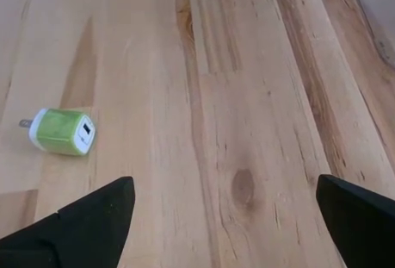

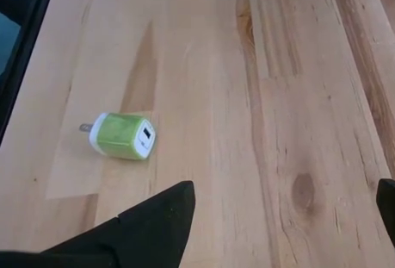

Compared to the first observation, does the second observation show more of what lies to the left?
Yes
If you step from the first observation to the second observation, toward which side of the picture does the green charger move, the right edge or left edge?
Right edge
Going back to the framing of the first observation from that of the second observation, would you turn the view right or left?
Right
